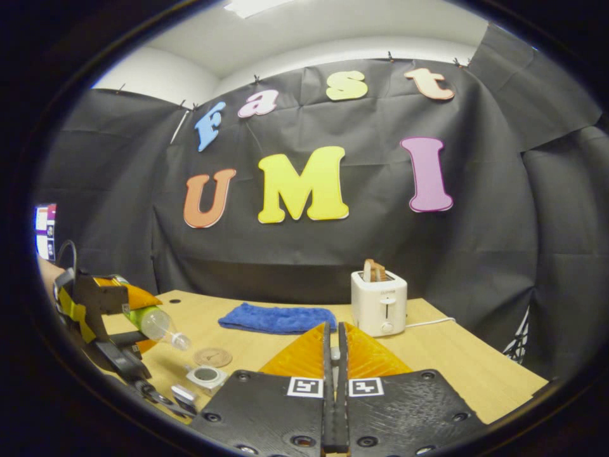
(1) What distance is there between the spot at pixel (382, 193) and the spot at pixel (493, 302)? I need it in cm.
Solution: 58.9
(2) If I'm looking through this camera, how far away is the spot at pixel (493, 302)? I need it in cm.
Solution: 41.6
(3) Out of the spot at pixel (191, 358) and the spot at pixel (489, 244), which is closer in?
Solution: spot at pixel (191, 358)
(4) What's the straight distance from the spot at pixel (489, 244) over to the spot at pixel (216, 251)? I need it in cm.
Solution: 102.6
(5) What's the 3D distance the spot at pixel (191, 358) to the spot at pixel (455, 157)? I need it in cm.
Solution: 100.3
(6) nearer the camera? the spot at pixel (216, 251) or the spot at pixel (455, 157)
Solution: spot at pixel (455, 157)
